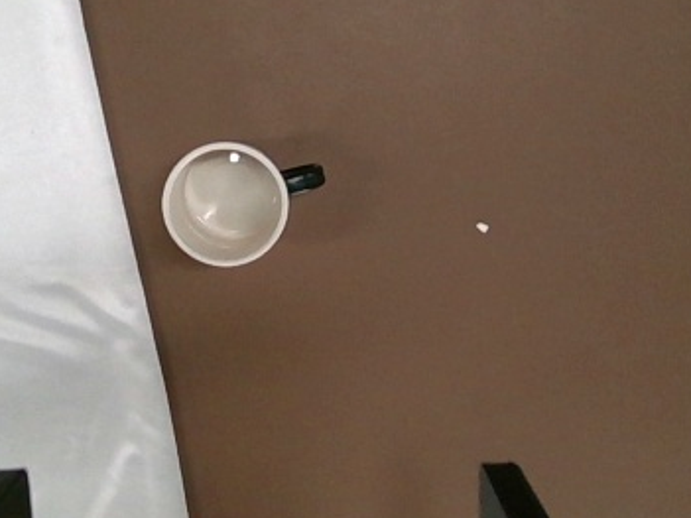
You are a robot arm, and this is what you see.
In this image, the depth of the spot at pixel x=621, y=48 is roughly 65.6cm.
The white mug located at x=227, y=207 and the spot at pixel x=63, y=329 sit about 18.1cm from each other.
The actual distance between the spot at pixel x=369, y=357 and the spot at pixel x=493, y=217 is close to 16.7cm.
